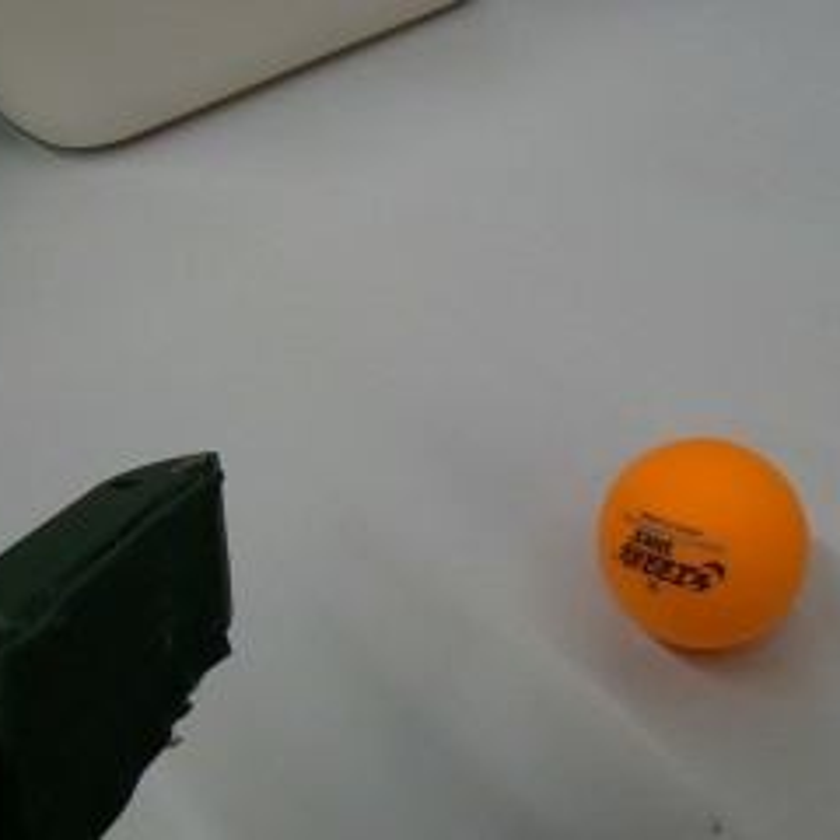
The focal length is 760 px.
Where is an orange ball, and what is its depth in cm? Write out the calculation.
Location: (705, 530)
Opposite edges: (600, 542), (806, 542)
Apparent size = 806 − 600 = 206 px
Actual size ≈ 3.7 cm
Depth = focal length × actual size ÷ apparent size = 760 × 3.7 ÷ 206 = 13.7 cm
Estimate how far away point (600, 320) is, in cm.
22.1
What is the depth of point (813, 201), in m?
0.253
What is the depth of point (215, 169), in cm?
29.8
